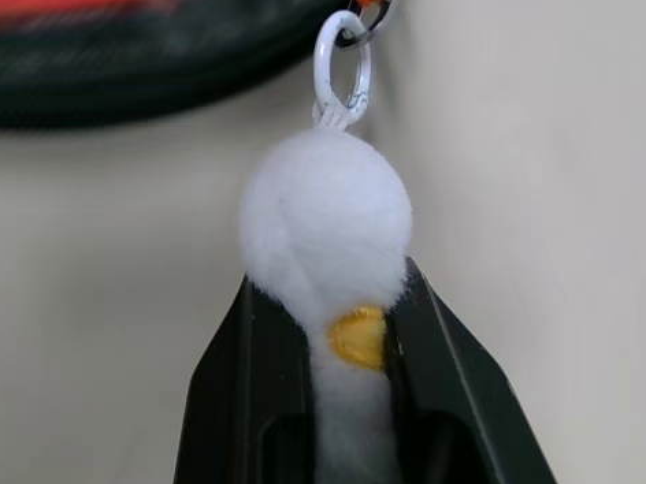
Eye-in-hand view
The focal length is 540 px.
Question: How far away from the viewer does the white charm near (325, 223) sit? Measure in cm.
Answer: about 7.1 centimetres

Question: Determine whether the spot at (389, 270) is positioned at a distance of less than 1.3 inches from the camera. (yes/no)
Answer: no

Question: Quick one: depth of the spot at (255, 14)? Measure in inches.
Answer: about 4.6 inches

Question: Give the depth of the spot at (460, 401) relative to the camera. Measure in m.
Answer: about 0.064 metres

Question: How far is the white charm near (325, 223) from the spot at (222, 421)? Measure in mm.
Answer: about 28 millimetres

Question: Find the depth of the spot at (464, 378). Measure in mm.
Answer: about 66 millimetres

